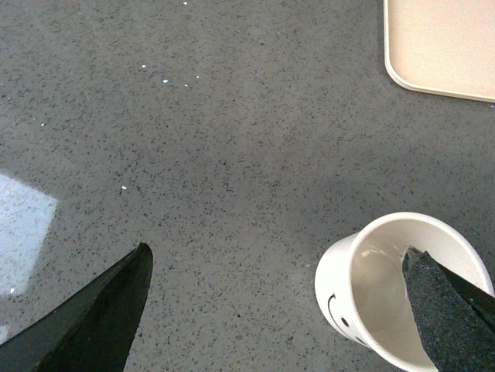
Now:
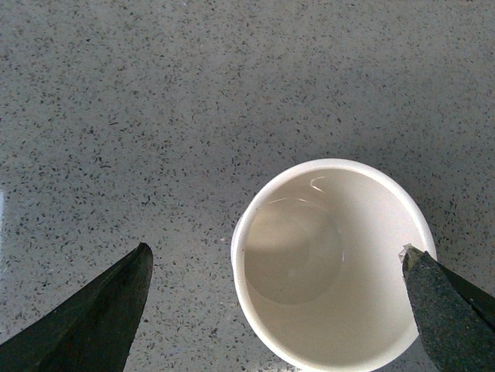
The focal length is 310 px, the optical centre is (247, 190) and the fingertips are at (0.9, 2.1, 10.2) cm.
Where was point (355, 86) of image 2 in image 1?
[427, 168]
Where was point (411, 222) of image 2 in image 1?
[471, 267]
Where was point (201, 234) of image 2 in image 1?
[292, 257]
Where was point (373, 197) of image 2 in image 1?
[436, 247]
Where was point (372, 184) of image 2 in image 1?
[438, 234]
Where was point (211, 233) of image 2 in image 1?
[300, 258]
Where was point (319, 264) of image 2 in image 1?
[385, 304]
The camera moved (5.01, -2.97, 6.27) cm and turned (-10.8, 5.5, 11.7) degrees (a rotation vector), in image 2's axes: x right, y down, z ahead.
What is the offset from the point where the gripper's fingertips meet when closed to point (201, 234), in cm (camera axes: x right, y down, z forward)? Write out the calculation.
Same point in image 1: (292, 257)
Lens distortion: small
Corrected for the turn = (292, 257) rotated by (10.8, -5.5, -11.7) degrees = (268, 190)
Disparity in x = 268 - 201 = 67 px
Pixels from centre = 268 - 247 = 21 px
Depth = (focal length · move right - pixels from centre · move ahead) / disparity = (310 · 5.01 - 21 · 6.27) / 67 = (1553.1 - 131.67) / 67 = 1421.43 / 67 = 21.2 cm
Right of the camera = (x - centre x) · depth / focal length = (201 - 247) · 21.2 / 310 = -3.1 cm
Down from the camera = (y - centre y) · depth / focal length = (234 - 190) · 21.2 / 310 = 3.0 cm
Offset = (right, down, depth) - fingertips = (-3.1, 3.0, 21.2) - (0.9, 2.1, 10.2) = (-4.0, 0.9, 11.0) cm
Is that point where the fingertips would close? no
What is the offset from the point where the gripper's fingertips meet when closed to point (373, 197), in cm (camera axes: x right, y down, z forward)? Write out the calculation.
Same point in image 1: (436, 247)
Lens distortion: small
Corrected for the turn = (436, 247) rotated by (10.8, -5.5, -11.7) degrees = (398, 153)
Disparity in y = 153 - 197 = -44 px
Pixels from centre = 153 - 190 = -37 px
Depth = (focal length · move down - pixels from centre · move ahead) / disparity = (310 · (-2.97) - (-37) · 6.27) / (-44) = (-920.7 - (-231.99)) / (-44) = -688.71 / (-44) = 15.7 cm
Right of the camera = (x - centre x) · depth / focal length = (373 - 247) · 15.7 / 310 = 6.4 cm
Down from the camera = (y - centre y) · depth / focal length = (197 - 190) · 15.7 / 310 = 0.4 cm
Offset = (right, down, depth) - fingertips = (6.4, 0.4, 15.7) - (0.9, 2.1, 10.2) = (5.5, -1.7, 5.5) cm
Is that point where the fingertips would close? no
